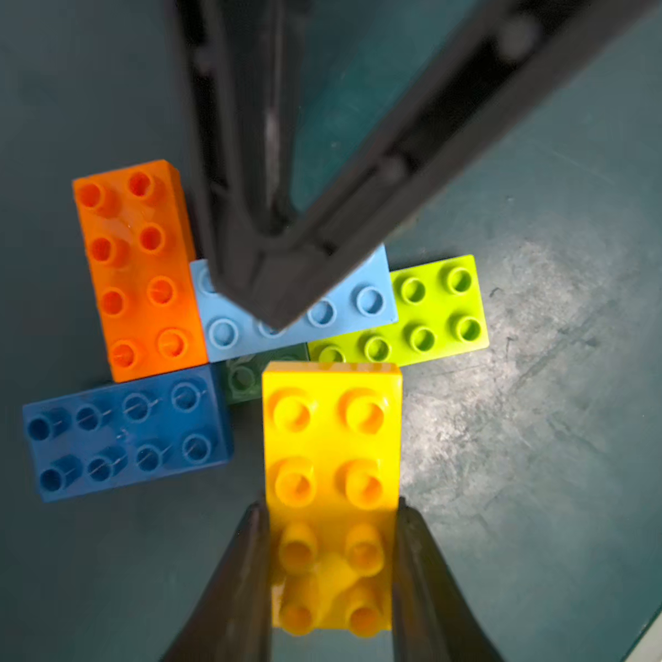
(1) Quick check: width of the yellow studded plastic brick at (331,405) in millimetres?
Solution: 31 mm
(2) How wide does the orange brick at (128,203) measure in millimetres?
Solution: 32 mm
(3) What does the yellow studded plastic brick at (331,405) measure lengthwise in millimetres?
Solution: 60 mm
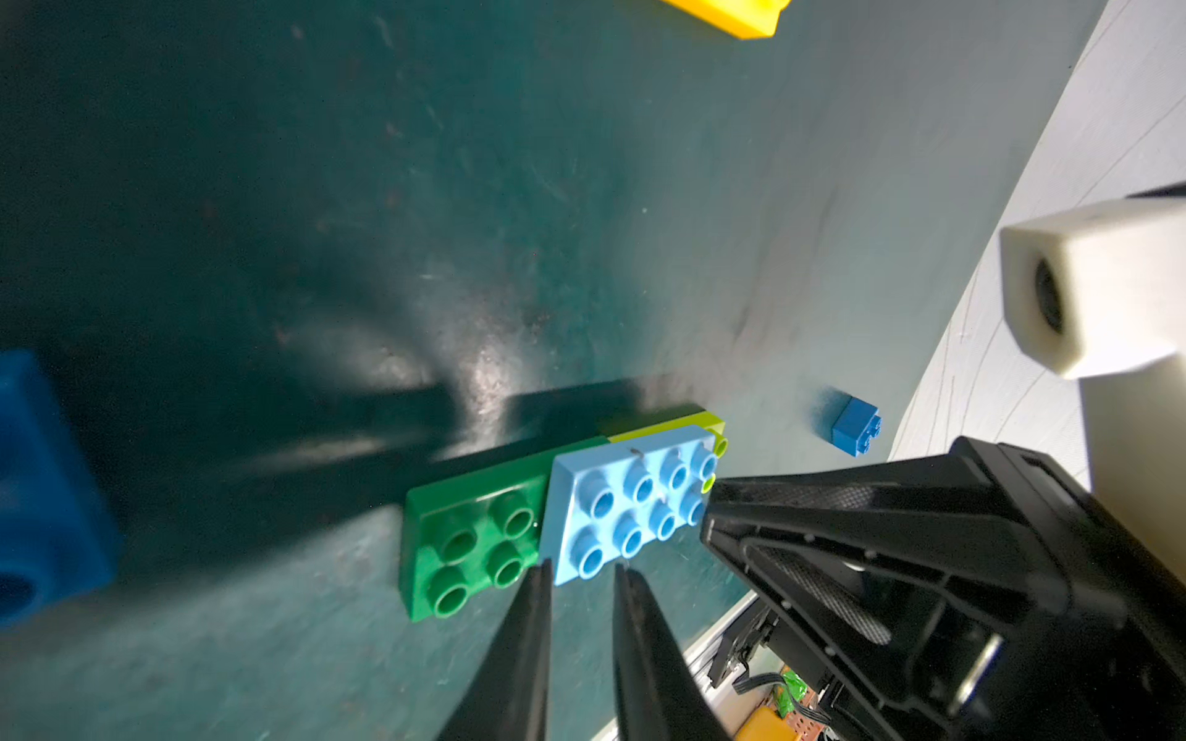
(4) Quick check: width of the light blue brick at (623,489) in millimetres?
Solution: 34 mm
